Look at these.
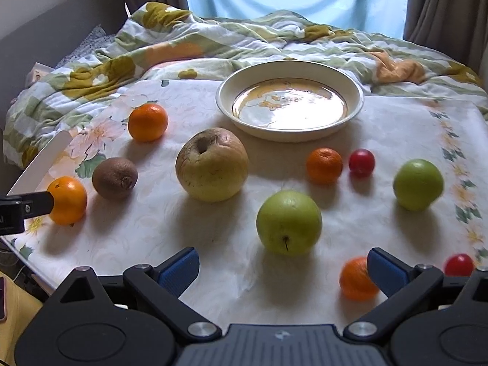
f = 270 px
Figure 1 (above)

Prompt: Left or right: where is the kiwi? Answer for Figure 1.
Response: Left

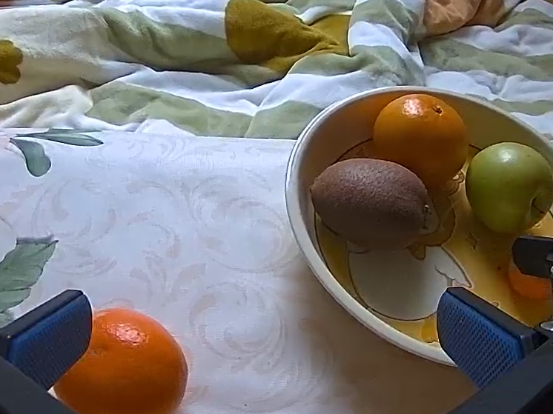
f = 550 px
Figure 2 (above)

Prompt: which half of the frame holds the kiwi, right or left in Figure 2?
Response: Right

